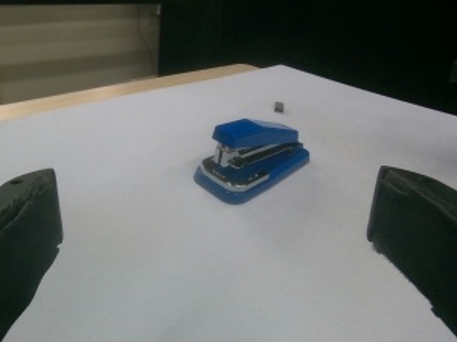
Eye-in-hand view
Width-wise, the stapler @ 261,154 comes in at 7.1 cm.
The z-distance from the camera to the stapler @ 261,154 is 31.6 cm.
